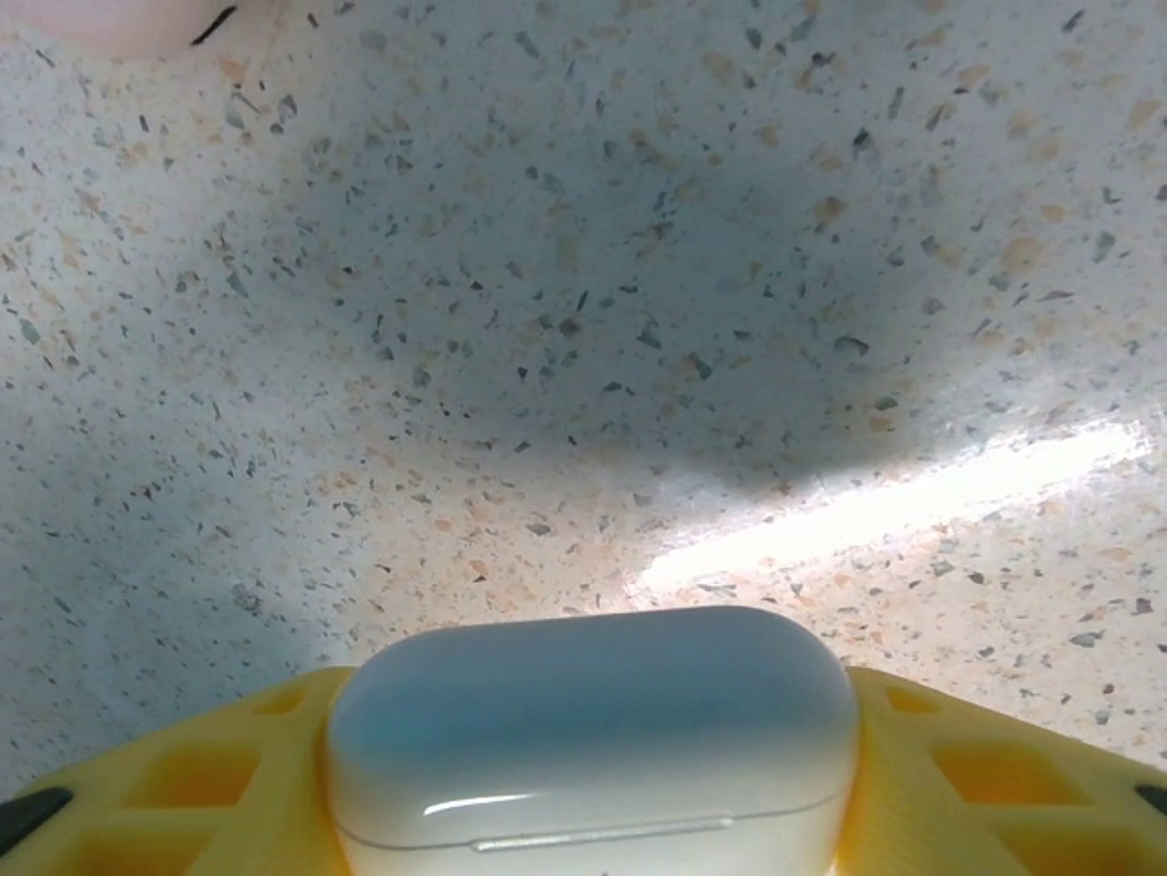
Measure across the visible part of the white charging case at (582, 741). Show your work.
True span ≈ 5.4 cm
Edge pixels: (327, 741), (856, 741)
Span in the image = 856 - 327 = 529 px
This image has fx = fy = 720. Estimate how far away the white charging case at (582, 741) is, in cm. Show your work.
Depth = focal length × true span / span in the image = 720 × 5.4 / 529 = 7.3 cm
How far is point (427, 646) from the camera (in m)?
0.076
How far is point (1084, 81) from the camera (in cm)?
8.0
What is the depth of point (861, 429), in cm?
10.7
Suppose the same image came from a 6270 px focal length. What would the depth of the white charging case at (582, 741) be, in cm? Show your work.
Depth = focal length × true span / span in the image = 6270 × 5.4 / 529 = 64.0 cm
